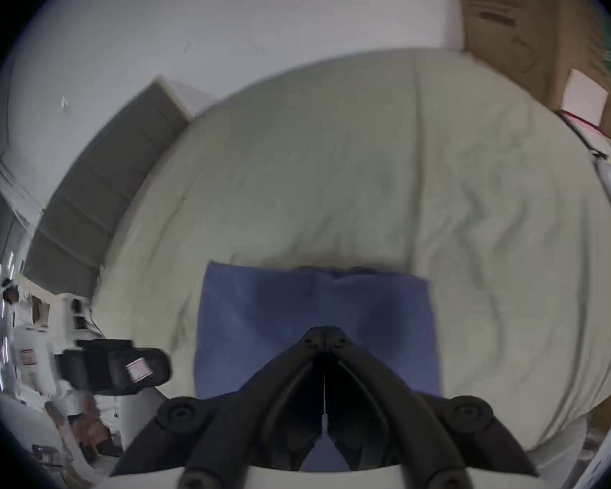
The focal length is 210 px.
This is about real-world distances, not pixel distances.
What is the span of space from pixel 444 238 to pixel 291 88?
648mm

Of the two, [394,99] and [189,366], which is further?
[394,99]

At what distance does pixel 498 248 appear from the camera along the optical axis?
0.472ft

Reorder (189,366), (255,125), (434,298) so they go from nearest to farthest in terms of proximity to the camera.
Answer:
(434,298)
(189,366)
(255,125)

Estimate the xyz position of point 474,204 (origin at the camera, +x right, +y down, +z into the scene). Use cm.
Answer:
(18.6, -4.5, 17.4)

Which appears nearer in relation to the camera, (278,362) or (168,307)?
(278,362)

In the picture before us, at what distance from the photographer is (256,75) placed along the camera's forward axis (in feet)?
2.57

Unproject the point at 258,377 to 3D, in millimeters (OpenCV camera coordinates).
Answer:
(-18, 49, 66)

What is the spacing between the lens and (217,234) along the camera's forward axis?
0.30m

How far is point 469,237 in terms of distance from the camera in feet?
0.53

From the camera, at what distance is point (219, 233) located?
0.30 meters

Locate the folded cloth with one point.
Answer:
(283, 314)

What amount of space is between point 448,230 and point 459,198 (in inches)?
1.90

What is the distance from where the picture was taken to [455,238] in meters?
0.17

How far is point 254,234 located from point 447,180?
0.25 meters

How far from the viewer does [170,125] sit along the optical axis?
828mm

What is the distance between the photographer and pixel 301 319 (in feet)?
0.59

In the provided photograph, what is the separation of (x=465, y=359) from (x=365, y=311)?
100mm
